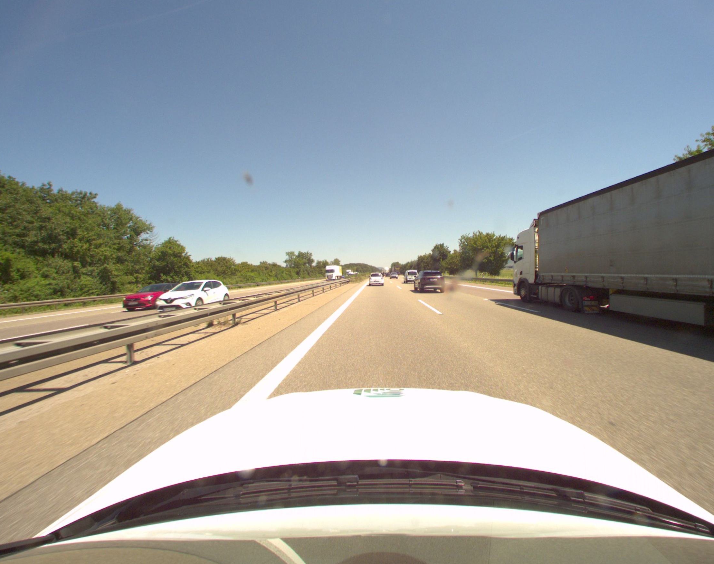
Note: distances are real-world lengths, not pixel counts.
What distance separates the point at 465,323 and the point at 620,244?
512 cm

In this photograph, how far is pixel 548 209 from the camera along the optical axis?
41.0ft

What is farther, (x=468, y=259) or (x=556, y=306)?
(x=468, y=259)

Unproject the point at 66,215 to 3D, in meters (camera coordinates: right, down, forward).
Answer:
(-28.96, -6.68, 32.89)

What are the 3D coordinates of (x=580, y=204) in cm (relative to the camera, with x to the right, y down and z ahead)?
(793, -271, 1046)

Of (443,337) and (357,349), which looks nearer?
(357,349)

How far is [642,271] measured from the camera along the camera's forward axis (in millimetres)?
8041

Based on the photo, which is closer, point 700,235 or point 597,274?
point 700,235

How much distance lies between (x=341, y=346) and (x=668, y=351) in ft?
20.2

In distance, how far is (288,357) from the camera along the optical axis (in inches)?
230

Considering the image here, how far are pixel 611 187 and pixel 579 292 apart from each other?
366 cm

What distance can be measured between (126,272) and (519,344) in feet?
132

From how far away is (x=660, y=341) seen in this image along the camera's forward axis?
20.5 ft

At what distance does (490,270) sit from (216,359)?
50.9 meters

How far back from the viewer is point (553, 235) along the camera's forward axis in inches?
481

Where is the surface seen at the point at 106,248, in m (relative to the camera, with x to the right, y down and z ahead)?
(-23.28, -3.16, 30.61)

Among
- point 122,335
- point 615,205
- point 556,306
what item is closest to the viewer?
point 122,335

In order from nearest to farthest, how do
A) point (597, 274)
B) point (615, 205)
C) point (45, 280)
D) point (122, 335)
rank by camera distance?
point (122, 335), point (615, 205), point (597, 274), point (45, 280)

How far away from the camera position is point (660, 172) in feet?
23.8

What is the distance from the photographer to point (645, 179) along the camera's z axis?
771 cm

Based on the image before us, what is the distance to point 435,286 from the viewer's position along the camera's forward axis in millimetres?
21255

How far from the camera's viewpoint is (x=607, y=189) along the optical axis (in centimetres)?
912

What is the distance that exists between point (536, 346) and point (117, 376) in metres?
7.28
